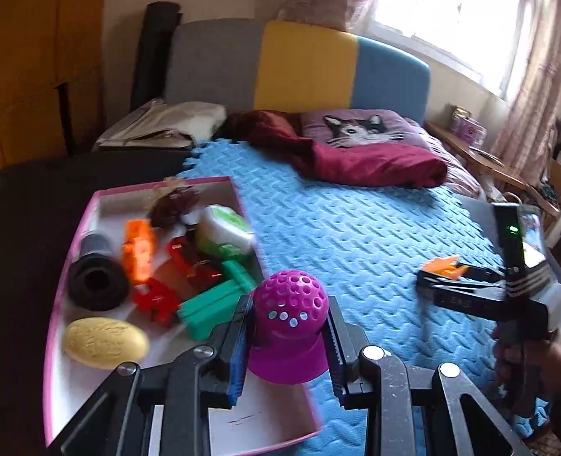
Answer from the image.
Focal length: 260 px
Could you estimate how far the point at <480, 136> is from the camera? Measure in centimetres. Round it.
116 centimetres
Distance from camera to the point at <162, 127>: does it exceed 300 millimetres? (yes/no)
Yes
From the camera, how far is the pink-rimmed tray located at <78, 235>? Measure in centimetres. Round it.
21 centimetres
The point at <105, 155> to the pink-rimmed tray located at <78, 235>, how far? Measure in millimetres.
327 millimetres
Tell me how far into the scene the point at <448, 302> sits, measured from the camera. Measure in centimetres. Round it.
19 centimetres
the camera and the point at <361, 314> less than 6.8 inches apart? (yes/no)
No
